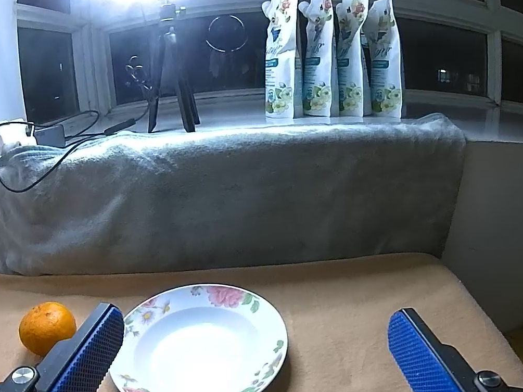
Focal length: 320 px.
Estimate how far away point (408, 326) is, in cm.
9.2
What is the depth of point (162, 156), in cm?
36.2
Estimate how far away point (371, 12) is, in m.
0.46
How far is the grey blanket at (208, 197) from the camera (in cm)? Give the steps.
Physical size ~ 17.5 cm
Edge pixels: (205, 131), (212, 267)
Size in the image = sqrt((212 - 205)**2 + (267 - 131)**2) = 136 px
Depth = focal length * physical size / size in the image = 320 * 17.5 / 136 = 41.2 cm
